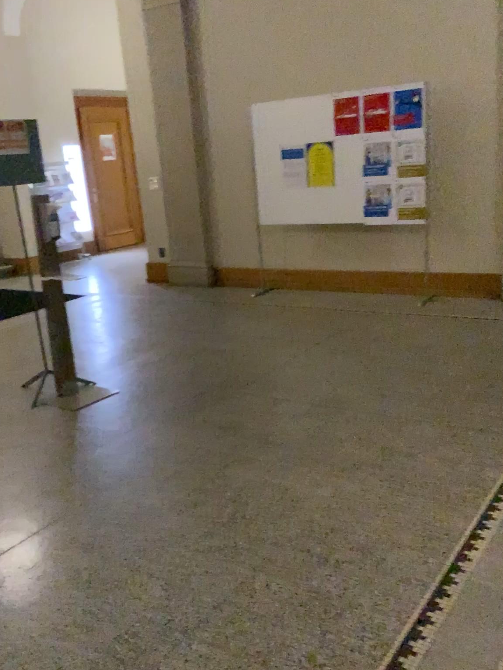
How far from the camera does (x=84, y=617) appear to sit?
7.84 ft

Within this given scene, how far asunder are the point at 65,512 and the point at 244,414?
1329 millimetres

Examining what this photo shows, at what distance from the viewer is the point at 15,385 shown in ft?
16.3

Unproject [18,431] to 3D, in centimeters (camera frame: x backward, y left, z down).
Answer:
(-415, 139, 58)

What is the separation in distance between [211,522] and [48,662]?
94cm

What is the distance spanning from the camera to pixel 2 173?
14.5 feet

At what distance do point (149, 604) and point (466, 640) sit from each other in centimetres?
106

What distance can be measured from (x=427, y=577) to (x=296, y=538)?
0.55 meters

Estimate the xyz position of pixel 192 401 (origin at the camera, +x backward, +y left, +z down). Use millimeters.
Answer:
(-4423, 377, 425)

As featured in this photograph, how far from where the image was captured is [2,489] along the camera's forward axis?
341cm

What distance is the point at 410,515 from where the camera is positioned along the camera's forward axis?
2888 millimetres

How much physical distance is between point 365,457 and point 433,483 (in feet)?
1.38

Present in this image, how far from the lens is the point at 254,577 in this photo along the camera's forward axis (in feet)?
8.37

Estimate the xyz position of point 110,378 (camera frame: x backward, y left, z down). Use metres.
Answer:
(-4.97, 1.01, 0.31)

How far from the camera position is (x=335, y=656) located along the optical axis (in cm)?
212

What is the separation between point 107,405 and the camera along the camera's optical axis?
448cm

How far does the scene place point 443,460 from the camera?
3.34 meters
